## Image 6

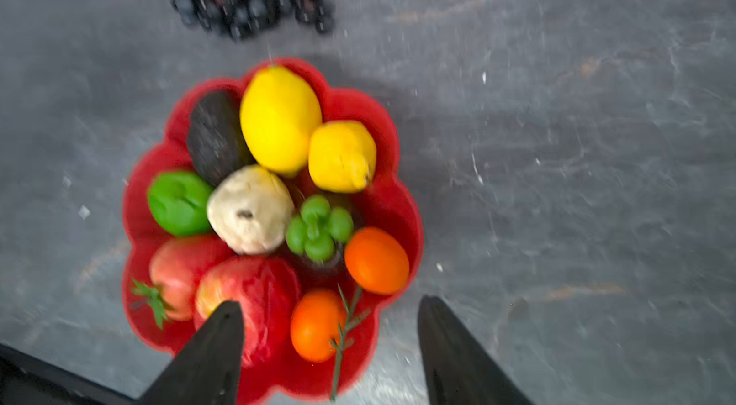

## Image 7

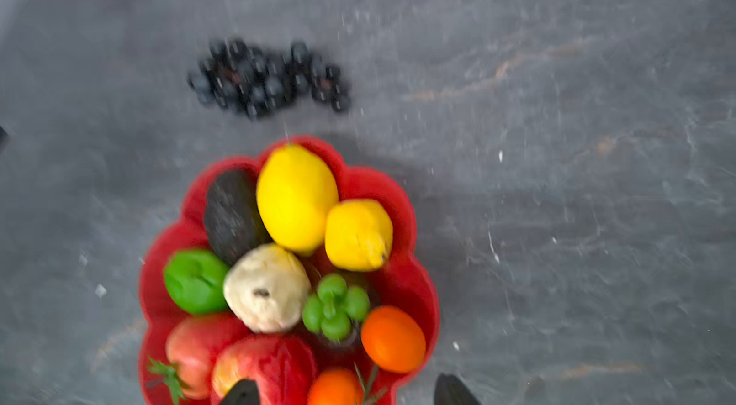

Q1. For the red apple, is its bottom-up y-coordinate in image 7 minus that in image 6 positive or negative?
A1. negative

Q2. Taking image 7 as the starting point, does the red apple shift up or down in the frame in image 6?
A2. up

